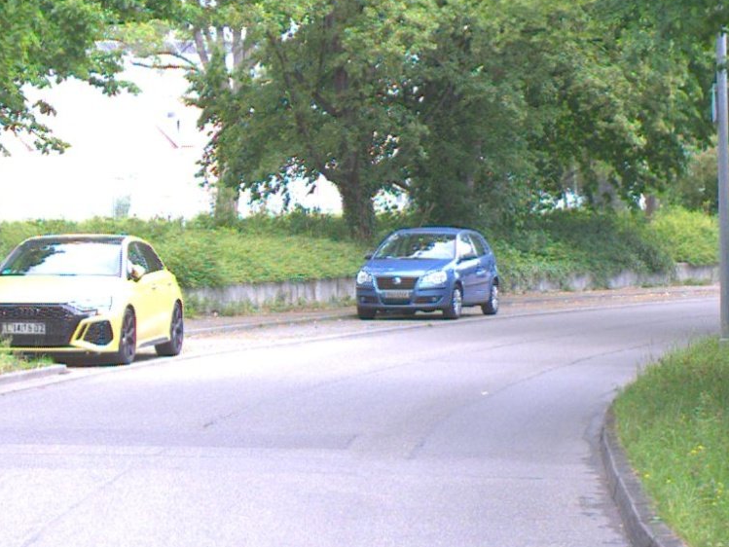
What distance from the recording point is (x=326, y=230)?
225ft

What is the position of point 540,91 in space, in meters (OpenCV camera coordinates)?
(3.24, -3.33, 61.48)

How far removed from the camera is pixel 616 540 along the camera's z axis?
17460mm

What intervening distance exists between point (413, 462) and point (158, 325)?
14.0 metres

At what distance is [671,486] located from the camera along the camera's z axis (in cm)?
1876

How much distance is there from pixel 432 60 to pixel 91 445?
36.8 metres

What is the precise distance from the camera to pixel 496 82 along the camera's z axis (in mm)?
61789

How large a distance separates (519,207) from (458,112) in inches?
107

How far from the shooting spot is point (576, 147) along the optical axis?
76.0 m

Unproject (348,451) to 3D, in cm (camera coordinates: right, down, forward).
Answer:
(-11, 125, 2366)

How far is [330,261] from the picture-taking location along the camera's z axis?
57.0m

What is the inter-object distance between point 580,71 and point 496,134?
4.03 meters

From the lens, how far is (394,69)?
59.0 m

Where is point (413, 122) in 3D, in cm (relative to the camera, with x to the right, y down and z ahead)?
(89, -277, 6140)

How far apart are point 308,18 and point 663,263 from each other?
19.1 m

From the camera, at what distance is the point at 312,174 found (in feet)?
240

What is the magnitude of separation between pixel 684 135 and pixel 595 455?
52.8 m

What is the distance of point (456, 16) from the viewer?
58216 millimetres
